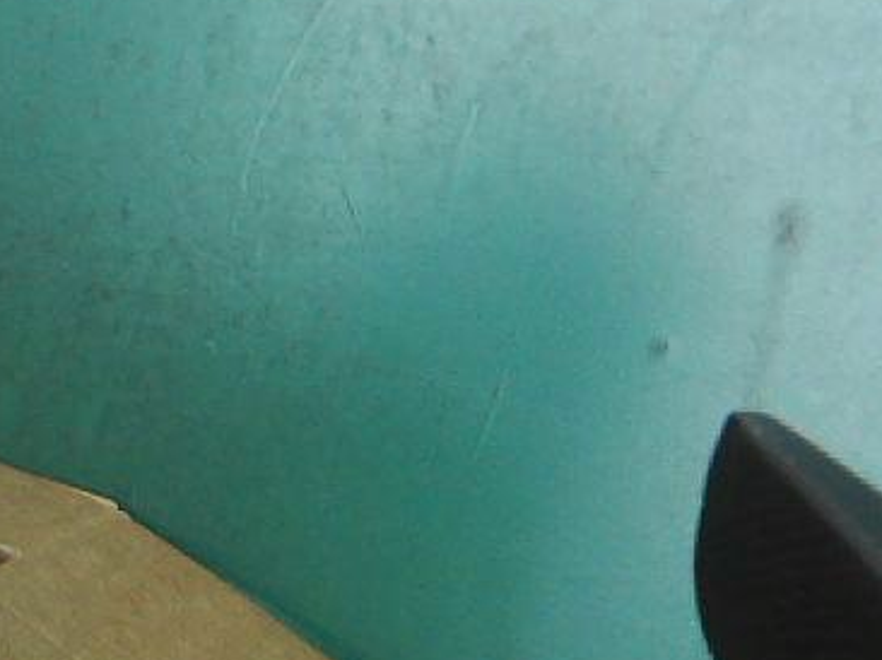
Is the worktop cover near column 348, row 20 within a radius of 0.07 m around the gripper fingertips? no
